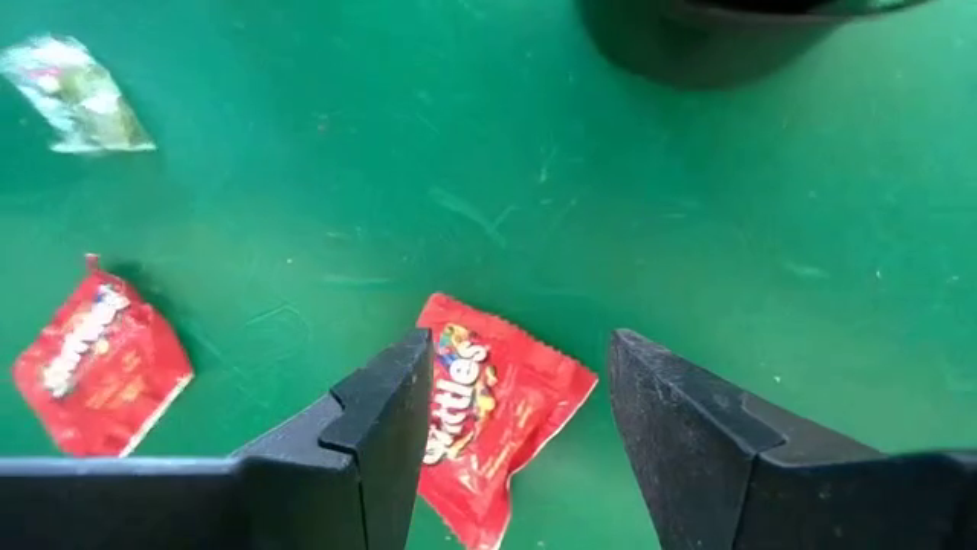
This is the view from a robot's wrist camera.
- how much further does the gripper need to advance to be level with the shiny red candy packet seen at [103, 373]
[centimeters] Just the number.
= 9.7
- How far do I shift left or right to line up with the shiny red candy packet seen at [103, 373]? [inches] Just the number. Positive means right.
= -7.3
